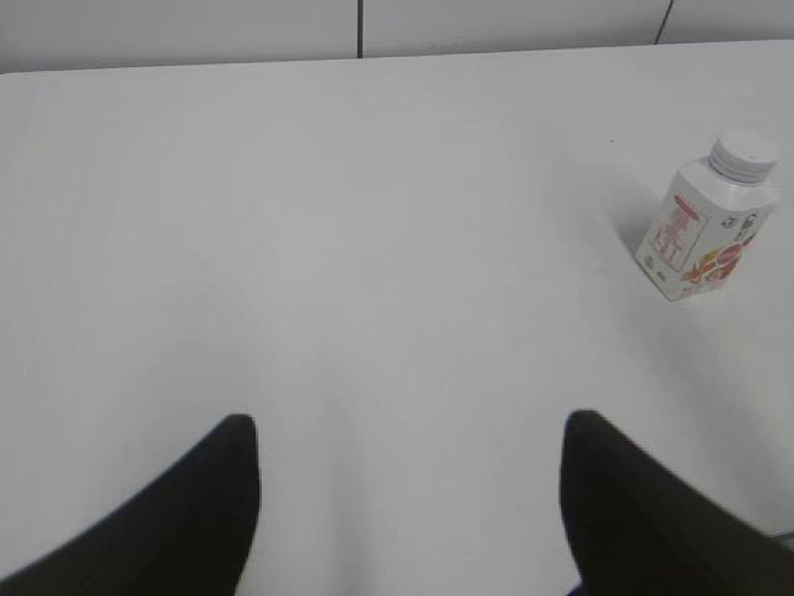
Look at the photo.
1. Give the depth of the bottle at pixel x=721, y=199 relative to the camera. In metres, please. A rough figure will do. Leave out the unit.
0.42
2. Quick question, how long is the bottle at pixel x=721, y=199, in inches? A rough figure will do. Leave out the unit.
5
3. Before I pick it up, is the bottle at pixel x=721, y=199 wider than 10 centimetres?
no
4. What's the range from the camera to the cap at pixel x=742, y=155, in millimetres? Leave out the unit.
410
